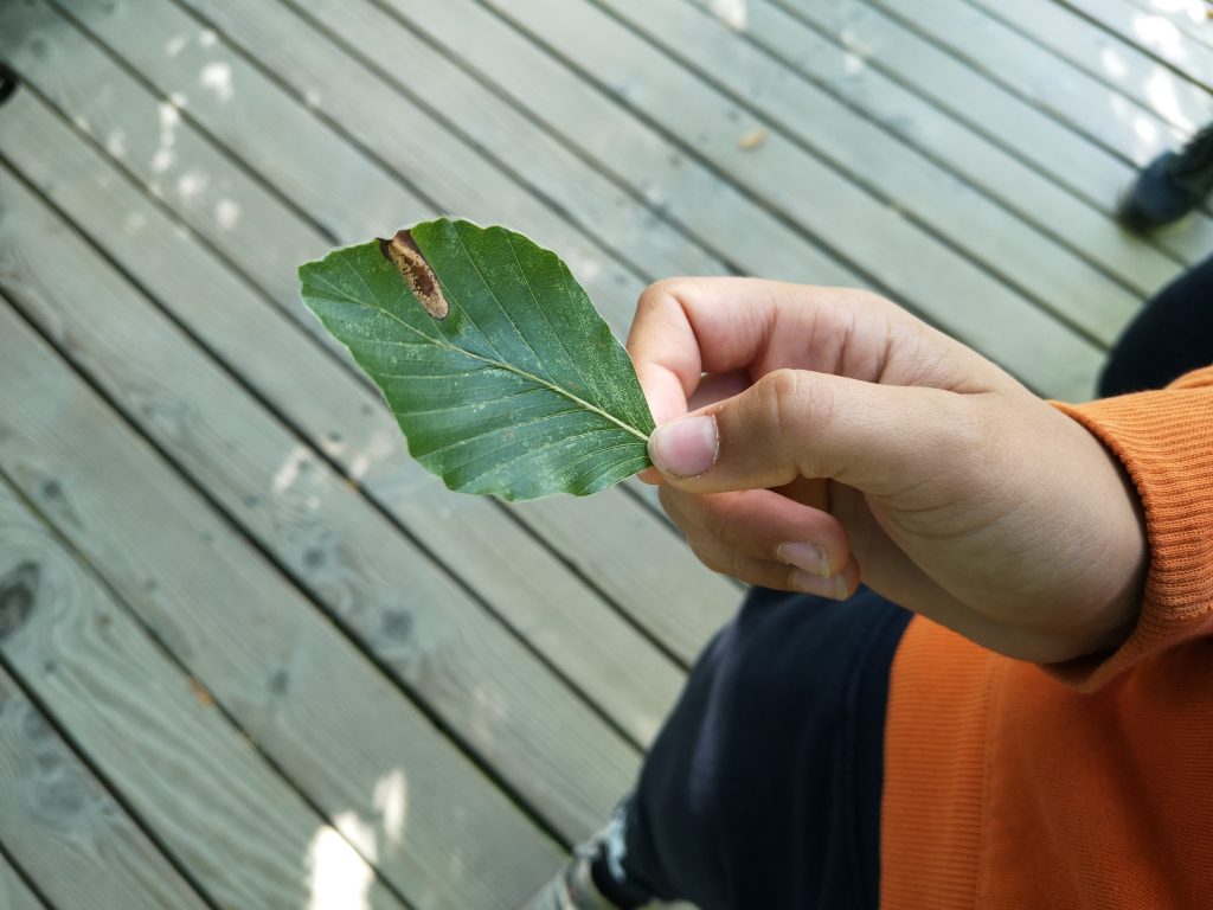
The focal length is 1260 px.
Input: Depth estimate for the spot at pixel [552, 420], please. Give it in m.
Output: Around 0.226 m
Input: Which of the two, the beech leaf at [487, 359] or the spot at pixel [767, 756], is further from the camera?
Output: The spot at pixel [767, 756]
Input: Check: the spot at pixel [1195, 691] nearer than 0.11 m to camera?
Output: No
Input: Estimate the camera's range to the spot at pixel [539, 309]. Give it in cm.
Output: Around 22.1 cm
